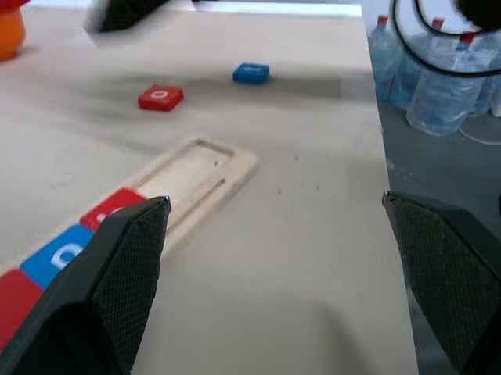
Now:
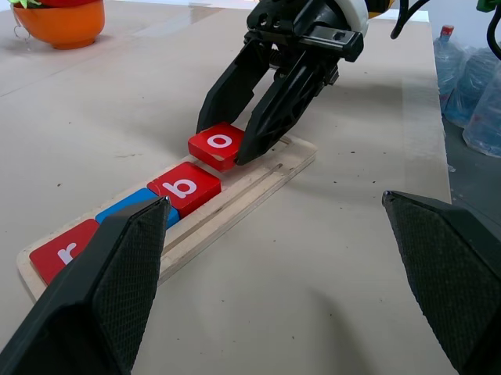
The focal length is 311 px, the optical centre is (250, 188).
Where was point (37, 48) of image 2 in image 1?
out of view
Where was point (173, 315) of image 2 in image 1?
hidden
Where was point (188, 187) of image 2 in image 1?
hidden
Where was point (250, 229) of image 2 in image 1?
[195, 253]
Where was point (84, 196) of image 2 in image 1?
[10, 238]
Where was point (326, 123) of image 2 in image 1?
[268, 129]
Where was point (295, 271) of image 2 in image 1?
[244, 294]
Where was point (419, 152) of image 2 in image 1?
[359, 151]
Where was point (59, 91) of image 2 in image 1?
out of view
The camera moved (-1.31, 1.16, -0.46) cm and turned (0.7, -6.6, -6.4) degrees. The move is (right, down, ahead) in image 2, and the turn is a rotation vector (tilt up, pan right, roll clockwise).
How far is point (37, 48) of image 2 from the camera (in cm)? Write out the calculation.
Same point in image 1: out of view, so can't triangulate
Depth ≈ 42.4 cm
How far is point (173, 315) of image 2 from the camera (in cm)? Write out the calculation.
Same point in image 1: hidden, so can't triangulate
Depth ≈ 12.8 cm
